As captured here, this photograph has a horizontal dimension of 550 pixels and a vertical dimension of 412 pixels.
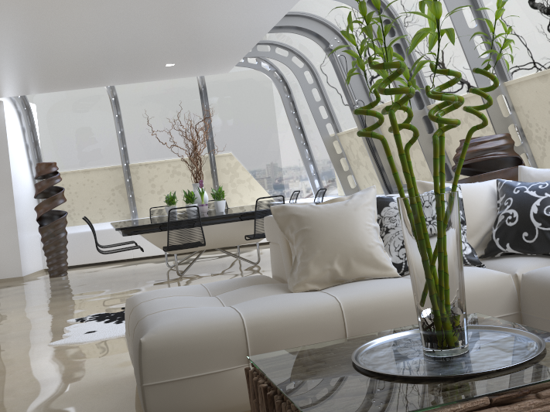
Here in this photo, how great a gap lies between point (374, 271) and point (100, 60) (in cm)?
642

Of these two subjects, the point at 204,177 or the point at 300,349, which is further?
the point at 204,177

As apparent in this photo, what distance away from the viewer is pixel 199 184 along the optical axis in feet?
31.2

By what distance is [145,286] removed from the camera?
846cm

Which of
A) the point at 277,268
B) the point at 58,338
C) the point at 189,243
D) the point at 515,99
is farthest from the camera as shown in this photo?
the point at 189,243

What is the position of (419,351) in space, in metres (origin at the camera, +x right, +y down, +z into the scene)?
(0.48, 0.48, 2.29)

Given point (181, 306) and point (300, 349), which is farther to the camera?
point (181, 306)

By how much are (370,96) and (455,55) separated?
2273 millimetres

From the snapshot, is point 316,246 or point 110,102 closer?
point 316,246

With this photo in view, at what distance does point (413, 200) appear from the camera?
2161 millimetres

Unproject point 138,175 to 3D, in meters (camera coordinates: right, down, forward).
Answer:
(-2.47, -0.55, 12.47)

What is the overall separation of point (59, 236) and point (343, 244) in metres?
8.33

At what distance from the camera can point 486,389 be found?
6.00ft

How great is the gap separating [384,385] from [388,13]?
6.38m

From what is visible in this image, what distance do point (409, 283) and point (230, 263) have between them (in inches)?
264

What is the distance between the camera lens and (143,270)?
10.5 metres

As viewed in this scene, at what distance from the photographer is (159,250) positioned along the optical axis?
12261mm

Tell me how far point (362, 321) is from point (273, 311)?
0.41 m

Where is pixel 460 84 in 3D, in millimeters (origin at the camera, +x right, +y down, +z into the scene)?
(1941, -1268, 7046)

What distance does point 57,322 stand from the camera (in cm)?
653

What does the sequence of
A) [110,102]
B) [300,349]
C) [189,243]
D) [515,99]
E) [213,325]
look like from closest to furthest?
[300,349] < [213,325] < [515,99] < [189,243] < [110,102]

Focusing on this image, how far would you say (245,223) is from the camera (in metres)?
8.64

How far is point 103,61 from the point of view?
8948 mm
